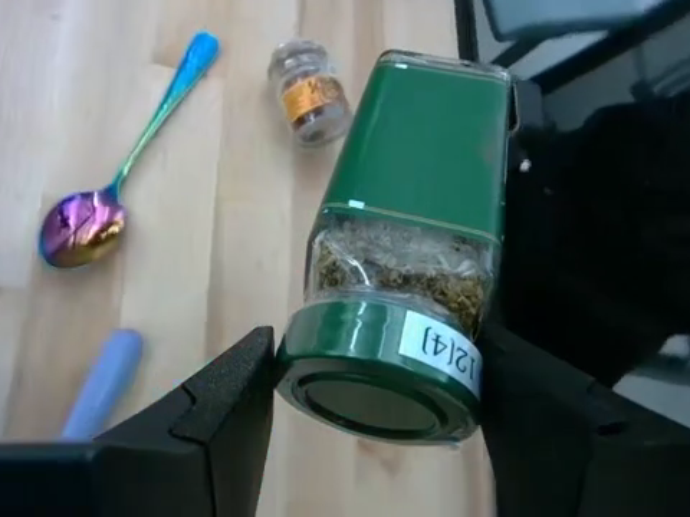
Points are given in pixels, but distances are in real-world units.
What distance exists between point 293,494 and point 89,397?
0.388 ft

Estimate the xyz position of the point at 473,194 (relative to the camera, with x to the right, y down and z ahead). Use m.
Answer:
(0.030, -0.015, 0.109)

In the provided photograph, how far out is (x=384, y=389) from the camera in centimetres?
8.9

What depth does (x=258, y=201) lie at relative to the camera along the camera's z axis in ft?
0.930

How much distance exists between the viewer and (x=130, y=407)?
22.6 cm

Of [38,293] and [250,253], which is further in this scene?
[250,253]

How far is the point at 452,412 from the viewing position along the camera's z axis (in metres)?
0.089

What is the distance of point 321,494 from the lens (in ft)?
0.840

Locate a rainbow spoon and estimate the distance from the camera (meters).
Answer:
[84, 229], 0.224 meters

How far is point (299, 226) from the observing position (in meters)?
0.291

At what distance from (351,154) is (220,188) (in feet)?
0.581

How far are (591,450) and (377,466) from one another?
236 millimetres

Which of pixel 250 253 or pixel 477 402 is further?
pixel 250 253

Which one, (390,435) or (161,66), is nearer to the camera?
(390,435)

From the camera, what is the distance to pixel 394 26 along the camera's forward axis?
1.203ft

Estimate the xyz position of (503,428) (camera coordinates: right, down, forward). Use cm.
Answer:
(2.8, 3.0, 8.3)

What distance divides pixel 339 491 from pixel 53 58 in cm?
29.3

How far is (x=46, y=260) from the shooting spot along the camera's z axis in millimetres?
210
